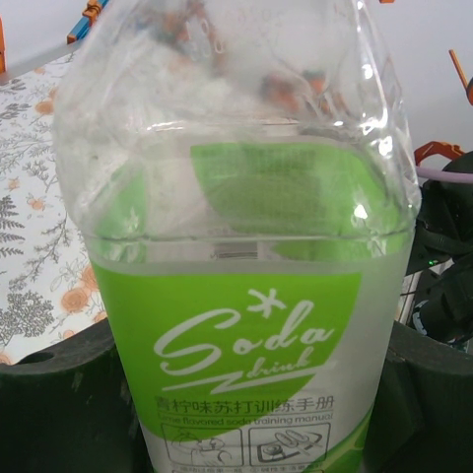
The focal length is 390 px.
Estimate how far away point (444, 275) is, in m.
0.505
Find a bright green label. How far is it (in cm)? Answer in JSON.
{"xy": [220, 347], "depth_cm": 6.4}
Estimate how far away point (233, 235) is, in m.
0.061
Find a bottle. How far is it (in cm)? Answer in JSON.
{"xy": [237, 177], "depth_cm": 6.3}
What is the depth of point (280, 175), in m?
0.063
